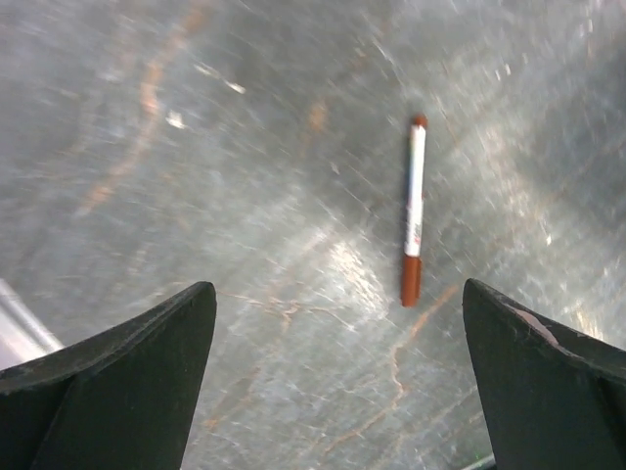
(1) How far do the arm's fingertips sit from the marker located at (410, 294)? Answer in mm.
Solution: 190 mm.
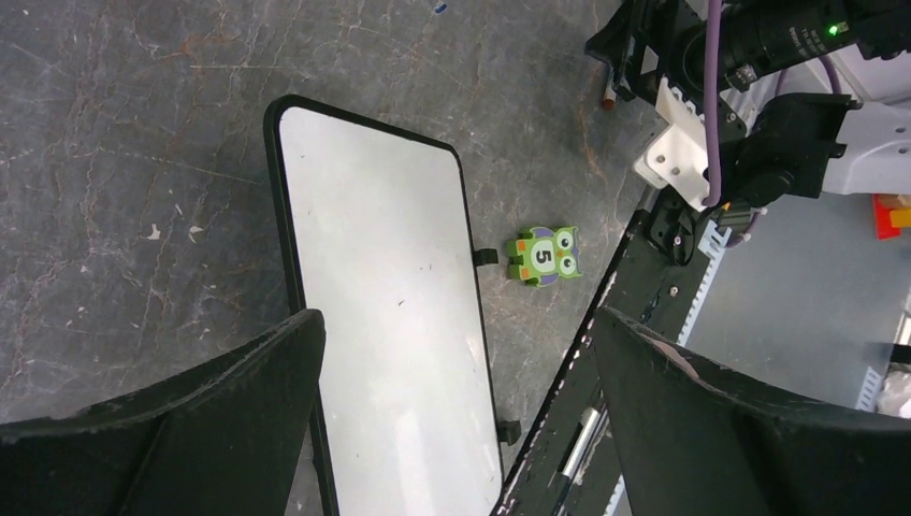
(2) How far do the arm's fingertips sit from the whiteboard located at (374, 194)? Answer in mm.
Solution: 134 mm.
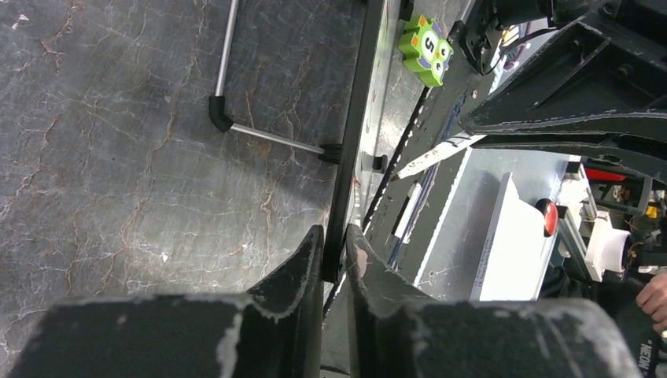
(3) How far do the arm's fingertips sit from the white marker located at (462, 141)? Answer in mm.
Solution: 108 mm.
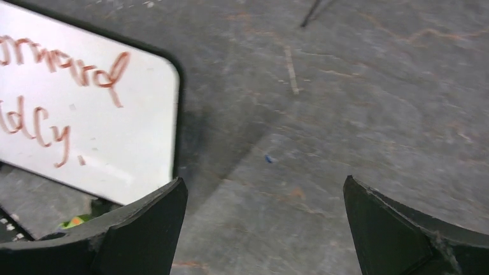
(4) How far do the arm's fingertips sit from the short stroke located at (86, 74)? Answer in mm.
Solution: 197 mm.
